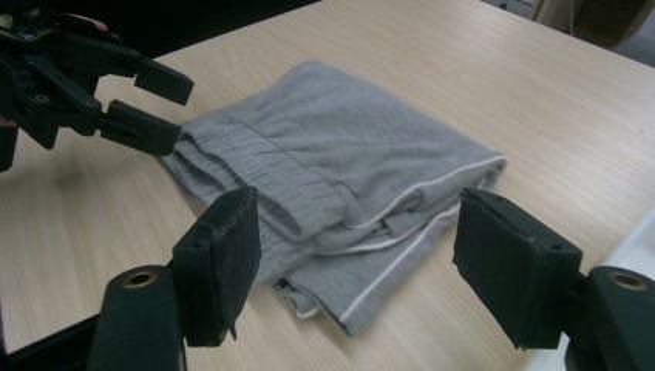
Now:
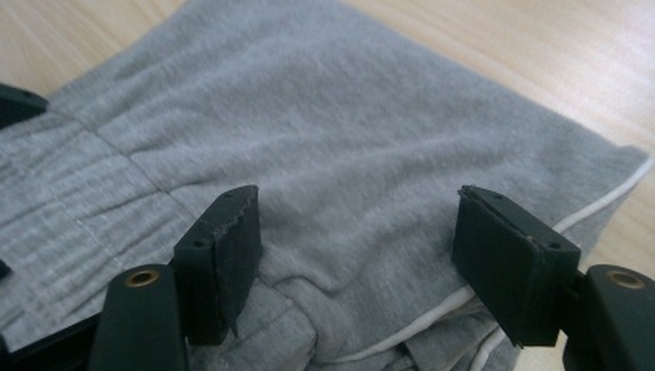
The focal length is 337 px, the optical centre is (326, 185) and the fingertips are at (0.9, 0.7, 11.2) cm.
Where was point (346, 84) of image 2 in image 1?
[368, 117]
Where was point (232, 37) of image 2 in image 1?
[312, 94]
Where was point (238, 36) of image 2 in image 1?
[315, 93]
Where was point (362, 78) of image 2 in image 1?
[375, 115]
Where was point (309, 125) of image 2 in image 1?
[349, 135]
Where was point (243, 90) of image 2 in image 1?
[319, 116]
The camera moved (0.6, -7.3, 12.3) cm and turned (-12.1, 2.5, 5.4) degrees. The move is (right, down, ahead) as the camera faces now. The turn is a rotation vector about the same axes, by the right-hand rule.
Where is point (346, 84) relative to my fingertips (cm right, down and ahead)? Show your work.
Match in image 1: (368, 117)
Lens distortion: small
Corrected for the turn = (368, 117) rotated by (12.1, -2.5, -5.4) degrees = (345, 36)
Shift in y = 36 - 84 = -48 px
Pixels from centre = 36 - 185 = -149 px
Depth = (focal length · move down - pixels from centre · move ahead) / shift = (337 · (-7.3) - (-149) · 12.3) / (-48) = (-2460.1 - (-1832.7)) / (-48) = -627.4 / (-48) = 13.1 cm
Right of the camera = (x - centre x) · depth / focal length = (346 - 326) · 13.1 / 337 = 0.8 cm
Down from the camera = (y - centre y) · depth / focal length = (84 - 185) · 13.1 / 337 = -3.9 cm
From the fingertips = (right, down, depth) - fingertips = (0.8, -3.9, 13.1) - (0.9, 0.7, 11.2) = (-0.1, -4.6, 1.9) cm
Between the fingers? no
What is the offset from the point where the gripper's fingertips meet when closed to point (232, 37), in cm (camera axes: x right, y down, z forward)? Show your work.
Match in image 1: (312, 94)
Lens distortion: small
Corrected for the turn = (312, 94) rotated by (12.1, -2.5, -5.4) degrees = (283, 14)
Shift in x = 283 - 232 = 51 px
Pixels from centre = 283 - 326 = -43 px
Depth = (focal length · move right - pixels from centre · move ahead) / shift = (337 · 0.6 - (-43) · 12.3) / 51 = (202.2 - (-528.9)) / 51 = 731.1 / 51 = 14.3 cm
Right of the camera = (x - centre x) · depth / focal length = (232 - 326) · 14.3 / 337 = -4.0 cm
Down from the camera = (y - centre y) · depth / focal length = (37 - 185) · 14.3 / 337 = -6.3 cm
From the fingertips = (right, down, depth) - fingertips = (-4.0, -6.3, 14.3) - (0.9, 0.7, 11.2) = (-4.9, -7.0, 3.1) cm
Between the fingers? no
